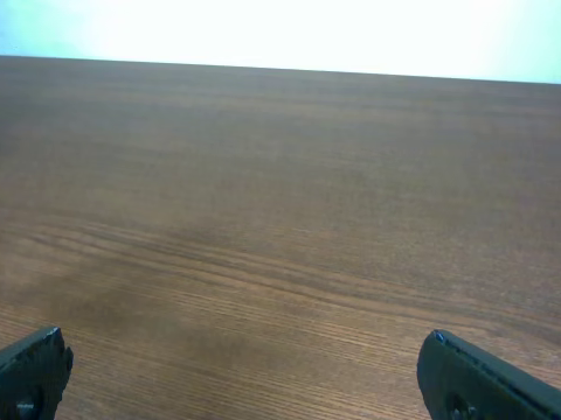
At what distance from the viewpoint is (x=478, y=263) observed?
0.309 m

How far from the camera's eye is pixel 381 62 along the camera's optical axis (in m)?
0.567

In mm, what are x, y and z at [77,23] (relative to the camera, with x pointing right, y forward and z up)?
(-341, 602, 314)

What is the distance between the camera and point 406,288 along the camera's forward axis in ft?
0.947

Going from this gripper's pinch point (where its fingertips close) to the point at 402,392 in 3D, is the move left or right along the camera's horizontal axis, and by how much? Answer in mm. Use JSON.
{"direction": "right", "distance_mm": 82}

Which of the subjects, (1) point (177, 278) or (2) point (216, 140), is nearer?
(1) point (177, 278)

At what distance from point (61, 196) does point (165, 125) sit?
160mm

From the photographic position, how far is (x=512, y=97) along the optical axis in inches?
20.50

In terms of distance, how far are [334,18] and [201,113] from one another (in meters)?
0.233

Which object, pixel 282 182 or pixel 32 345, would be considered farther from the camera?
pixel 282 182

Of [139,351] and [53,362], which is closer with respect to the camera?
[53,362]

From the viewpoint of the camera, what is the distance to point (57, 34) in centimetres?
62.0

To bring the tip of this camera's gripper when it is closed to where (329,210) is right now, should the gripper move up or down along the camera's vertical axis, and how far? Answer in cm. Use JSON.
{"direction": "up", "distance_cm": 3.4}

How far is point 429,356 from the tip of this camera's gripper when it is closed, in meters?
0.045

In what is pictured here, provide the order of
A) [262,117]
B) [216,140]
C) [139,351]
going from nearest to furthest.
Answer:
[139,351], [216,140], [262,117]

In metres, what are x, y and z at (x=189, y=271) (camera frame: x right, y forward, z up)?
(-0.072, 0.296, -0.049)

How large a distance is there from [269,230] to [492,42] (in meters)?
0.423

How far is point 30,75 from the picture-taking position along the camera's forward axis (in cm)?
59.6

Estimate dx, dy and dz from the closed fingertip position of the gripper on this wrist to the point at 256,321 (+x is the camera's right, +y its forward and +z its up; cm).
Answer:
(-0.8, 17.0, -4.3)

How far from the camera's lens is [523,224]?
0.342 metres

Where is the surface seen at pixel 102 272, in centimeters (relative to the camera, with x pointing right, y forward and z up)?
(-14.4, 29.2, -5.0)

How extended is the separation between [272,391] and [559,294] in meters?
0.216

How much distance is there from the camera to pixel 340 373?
0.239m

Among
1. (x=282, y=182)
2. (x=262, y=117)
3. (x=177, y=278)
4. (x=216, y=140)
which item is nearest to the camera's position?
(x=177, y=278)

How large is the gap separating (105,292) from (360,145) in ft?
0.993

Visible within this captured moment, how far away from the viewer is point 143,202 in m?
0.357

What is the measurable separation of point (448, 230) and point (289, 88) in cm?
31.4
